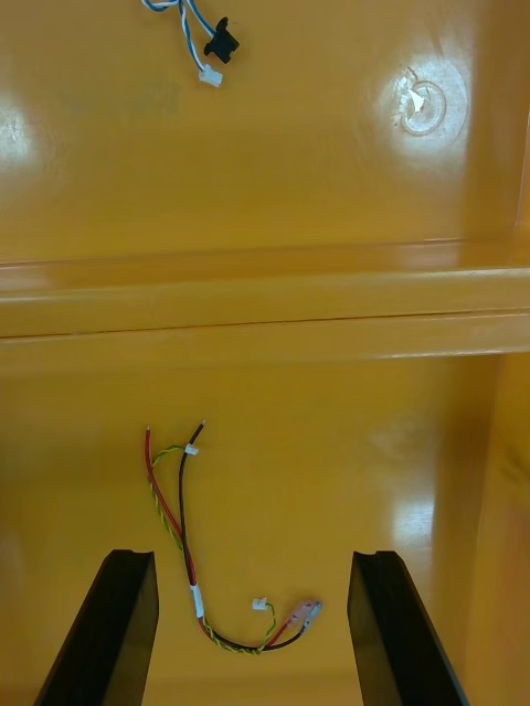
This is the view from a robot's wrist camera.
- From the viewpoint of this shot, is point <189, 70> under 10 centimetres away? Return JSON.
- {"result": false}
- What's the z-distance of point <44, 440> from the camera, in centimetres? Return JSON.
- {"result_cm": 22.6}
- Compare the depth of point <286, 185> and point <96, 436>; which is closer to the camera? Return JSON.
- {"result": "point <286, 185>"}
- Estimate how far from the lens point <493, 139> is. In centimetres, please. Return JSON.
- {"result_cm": 18.9}
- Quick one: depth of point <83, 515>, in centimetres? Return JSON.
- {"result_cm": 24.0}
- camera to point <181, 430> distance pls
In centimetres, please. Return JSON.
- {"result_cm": 22.7}
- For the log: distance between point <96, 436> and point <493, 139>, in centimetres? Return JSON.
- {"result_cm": 23.5}
